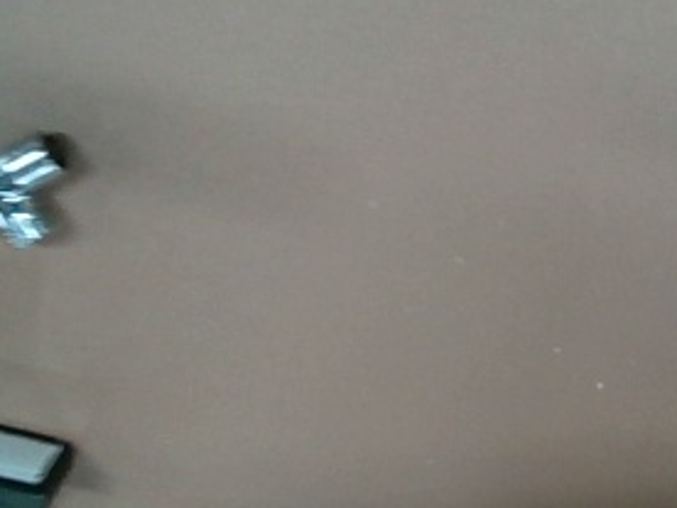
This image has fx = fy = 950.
Depth of the spot at (x=192, y=50) from the viewer?
1: 603 millimeters 2: 947 millimeters 3: 384 millimeters
Answer: 3
Order the spot at (x=663, y=65) and the spot at (x=42, y=317) by distance to the camera: which is closest?
1: the spot at (x=42, y=317) 2: the spot at (x=663, y=65)
Answer: 2
Compute the depth of the spot at (x=212, y=175) in camera coordinates.
1: 400 millimeters 2: 594 millimeters
Answer: 1
Estimate the distance from the camera to the spot at (x=634, y=423).
1: 410 millimeters 2: 783 millimeters
Answer: 1
How far off is the spot at (x=212, y=175) from the spot at (x=638, y=182)?
1: 311 millimeters 2: 97 millimeters 3: 174 millimeters 4: 54 millimeters
Answer: 3
For this image, determine the depth of the spot at (x=638, y=182).
1: 574 millimeters 2: 1354 millimeters 3: 374 millimeters 4: 882 millimeters
Answer: 3
camera to the spot at (x=616, y=347) distance pls
1: 399 millimeters 2: 658 millimeters
Answer: 1
